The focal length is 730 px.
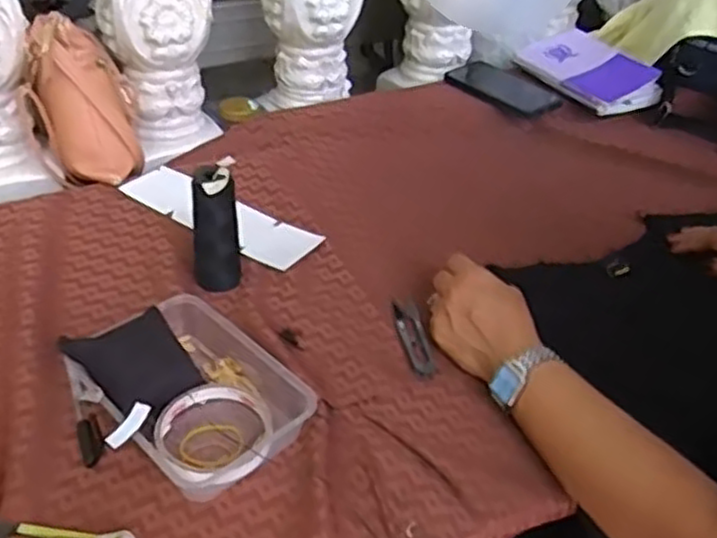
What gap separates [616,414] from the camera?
0.500 m

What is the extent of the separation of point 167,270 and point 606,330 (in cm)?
46.0

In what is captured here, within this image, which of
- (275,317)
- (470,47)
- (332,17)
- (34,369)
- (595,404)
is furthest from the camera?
(470,47)

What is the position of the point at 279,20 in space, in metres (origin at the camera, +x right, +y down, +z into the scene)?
(-0.099, -0.311, 0.914)

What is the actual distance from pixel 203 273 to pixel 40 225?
0.195 m

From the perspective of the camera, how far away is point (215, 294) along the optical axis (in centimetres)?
67.4

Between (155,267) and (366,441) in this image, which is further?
(155,267)

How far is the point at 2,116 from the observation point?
2.598 feet

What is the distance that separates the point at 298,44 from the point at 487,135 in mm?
263

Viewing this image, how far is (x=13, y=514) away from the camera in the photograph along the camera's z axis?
47.1 centimetres

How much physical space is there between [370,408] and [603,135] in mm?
540

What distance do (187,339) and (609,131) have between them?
1.976 feet

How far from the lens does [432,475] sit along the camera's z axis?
20.64 inches

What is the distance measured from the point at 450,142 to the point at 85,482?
582 mm

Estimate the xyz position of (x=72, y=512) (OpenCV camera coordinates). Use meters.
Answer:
(-0.189, 0.161, 0.482)

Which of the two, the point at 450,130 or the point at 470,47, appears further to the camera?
the point at 470,47

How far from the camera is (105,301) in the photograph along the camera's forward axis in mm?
659

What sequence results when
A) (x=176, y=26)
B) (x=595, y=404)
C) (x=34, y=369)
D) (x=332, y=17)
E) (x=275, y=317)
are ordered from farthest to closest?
(x=332, y=17), (x=176, y=26), (x=275, y=317), (x=34, y=369), (x=595, y=404)

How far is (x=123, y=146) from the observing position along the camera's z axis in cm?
80.9

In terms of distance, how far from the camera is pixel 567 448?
1.682 ft

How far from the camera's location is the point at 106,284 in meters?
0.680

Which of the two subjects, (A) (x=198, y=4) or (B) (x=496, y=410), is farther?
(A) (x=198, y=4)

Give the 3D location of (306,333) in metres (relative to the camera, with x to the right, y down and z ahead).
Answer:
(-0.046, 0.057, 0.640)
